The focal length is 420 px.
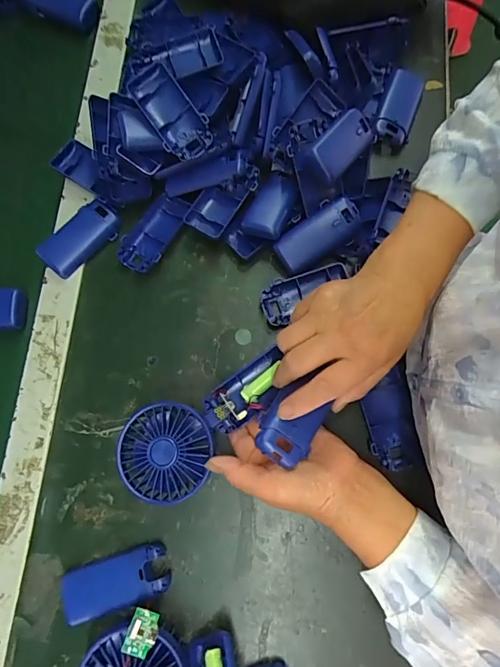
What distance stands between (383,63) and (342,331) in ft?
1.17

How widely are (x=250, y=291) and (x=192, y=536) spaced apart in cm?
24.7

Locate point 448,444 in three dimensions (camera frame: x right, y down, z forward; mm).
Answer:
(139, 78, 294)

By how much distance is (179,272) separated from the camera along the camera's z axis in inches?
17.80

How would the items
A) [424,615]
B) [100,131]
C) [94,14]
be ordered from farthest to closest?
1. [94,14]
2. [100,131]
3. [424,615]

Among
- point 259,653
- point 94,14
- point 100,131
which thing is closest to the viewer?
point 259,653

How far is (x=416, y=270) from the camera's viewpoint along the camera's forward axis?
33.7 cm

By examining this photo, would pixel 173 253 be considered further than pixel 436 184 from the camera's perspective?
Yes

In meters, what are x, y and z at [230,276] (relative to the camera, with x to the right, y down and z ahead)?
(-0.021, -0.061, 0.449)

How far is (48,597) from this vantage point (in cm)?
38.3

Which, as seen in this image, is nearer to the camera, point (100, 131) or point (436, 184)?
point (436, 184)

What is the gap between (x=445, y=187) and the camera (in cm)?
33.4

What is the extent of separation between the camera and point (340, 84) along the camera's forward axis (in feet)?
1.38

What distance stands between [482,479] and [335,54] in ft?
1.36

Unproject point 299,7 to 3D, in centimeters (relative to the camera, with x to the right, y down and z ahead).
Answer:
(5.2, -34.3, 44.1)

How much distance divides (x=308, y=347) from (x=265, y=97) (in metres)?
0.27

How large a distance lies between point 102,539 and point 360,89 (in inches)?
19.95

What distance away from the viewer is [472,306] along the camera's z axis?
28.6 centimetres

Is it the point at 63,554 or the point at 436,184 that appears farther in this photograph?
the point at 63,554

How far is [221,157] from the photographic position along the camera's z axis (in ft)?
1.39

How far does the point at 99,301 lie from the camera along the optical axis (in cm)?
44.9

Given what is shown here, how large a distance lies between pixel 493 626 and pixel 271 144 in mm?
442

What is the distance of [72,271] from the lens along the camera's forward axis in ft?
1.45
